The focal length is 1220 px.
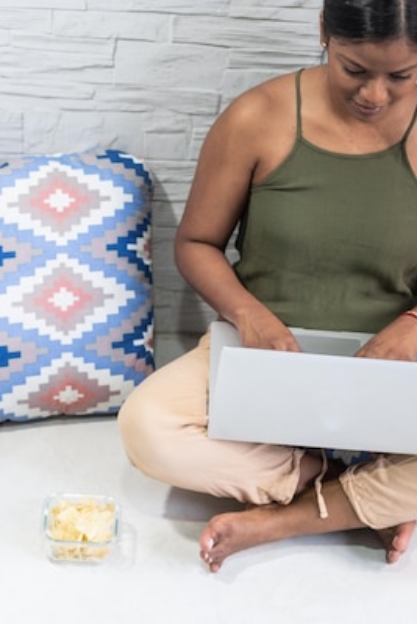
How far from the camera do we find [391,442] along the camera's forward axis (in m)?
1.79

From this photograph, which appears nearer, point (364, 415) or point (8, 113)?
point (364, 415)

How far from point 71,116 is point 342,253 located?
23.2 inches

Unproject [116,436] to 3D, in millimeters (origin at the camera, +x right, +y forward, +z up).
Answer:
(-164, 2178, -221)

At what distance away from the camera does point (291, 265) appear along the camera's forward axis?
199 centimetres

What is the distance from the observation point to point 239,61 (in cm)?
222

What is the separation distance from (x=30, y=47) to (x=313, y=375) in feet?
2.78

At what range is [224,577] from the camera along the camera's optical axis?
1852mm

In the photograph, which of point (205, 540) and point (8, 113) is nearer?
point (205, 540)

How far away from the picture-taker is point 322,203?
6.38 feet

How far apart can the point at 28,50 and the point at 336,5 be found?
0.64 m

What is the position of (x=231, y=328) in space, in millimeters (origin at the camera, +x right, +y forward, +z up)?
(38, 1956, -26)

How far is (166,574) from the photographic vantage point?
1844 mm

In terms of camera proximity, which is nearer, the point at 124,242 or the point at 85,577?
the point at 85,577

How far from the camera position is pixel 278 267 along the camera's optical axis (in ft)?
6.58

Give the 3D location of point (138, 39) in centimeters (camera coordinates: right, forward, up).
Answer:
(-13, 217, 49)

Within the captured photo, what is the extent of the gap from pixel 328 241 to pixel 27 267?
529mm

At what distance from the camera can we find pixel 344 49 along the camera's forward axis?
176cm

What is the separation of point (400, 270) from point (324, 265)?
131mm

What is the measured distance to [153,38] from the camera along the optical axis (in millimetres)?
2169

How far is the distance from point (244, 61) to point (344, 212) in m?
0.43
